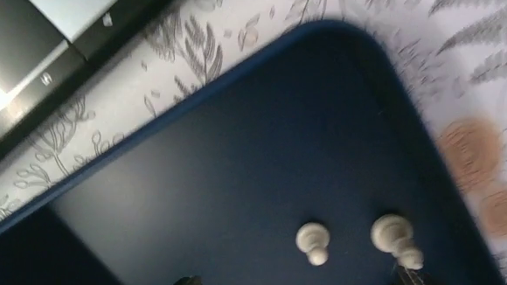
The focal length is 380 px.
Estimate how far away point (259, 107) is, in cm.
17.1
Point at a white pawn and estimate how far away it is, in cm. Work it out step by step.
Location: (313, 234)
Edge pixels: (312, 223), (312, 264)
Apparent size = 264 - 223 = 41 px
Physical size ≈ 2.0 cm
Distance from the camera = focal length * physical size / apparent size = 380 * 2.0 / 41 = 18.5 cm
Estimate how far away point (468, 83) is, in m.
0.180
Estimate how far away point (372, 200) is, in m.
0.191
